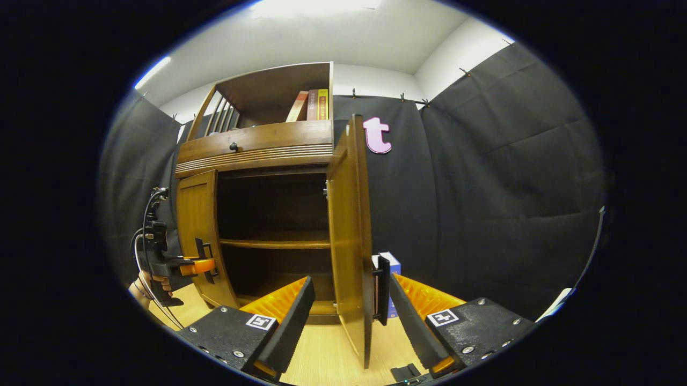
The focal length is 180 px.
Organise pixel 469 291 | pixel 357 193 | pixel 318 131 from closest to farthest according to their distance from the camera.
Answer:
pixel 357 193 → pixel 318 131 → pixel 469 291

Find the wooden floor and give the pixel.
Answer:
(322,354)

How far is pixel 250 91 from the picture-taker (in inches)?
24.38

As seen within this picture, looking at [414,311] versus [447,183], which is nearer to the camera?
[414,311]

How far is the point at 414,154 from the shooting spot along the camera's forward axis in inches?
38.75

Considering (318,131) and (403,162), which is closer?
(318,131)

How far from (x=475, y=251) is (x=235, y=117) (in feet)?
5.235

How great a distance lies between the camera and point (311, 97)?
1.956ft

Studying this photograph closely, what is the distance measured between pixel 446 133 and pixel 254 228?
4.118 ft

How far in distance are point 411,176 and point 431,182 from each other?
140mm

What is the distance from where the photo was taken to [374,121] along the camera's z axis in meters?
1.003

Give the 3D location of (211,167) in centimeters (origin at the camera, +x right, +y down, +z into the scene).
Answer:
(-39.0, -9.9, 38.9)

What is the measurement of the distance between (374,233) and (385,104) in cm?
98.1

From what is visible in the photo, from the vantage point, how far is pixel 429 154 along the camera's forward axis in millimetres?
986

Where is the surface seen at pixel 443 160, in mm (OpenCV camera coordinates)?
(603, -258, 913)

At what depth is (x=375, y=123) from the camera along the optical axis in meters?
1.002

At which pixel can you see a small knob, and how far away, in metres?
[233,146], 0.393 metres

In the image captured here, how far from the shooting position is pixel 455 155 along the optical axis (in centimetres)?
80.7

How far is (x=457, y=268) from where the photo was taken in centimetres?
74.4
